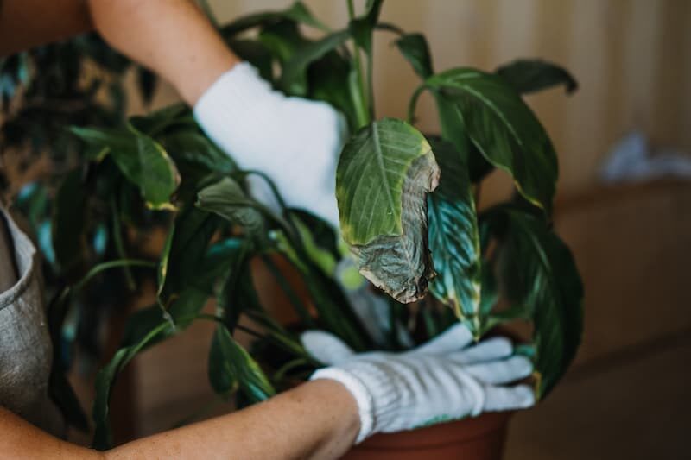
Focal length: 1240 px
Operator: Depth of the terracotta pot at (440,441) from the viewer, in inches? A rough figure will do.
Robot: 42 inches
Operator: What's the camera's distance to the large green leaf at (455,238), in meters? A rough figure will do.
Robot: 1.02 meters
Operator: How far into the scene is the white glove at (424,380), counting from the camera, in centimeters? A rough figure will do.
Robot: 107 centimeters
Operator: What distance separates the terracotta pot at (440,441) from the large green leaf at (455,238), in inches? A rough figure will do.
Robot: 7 inches
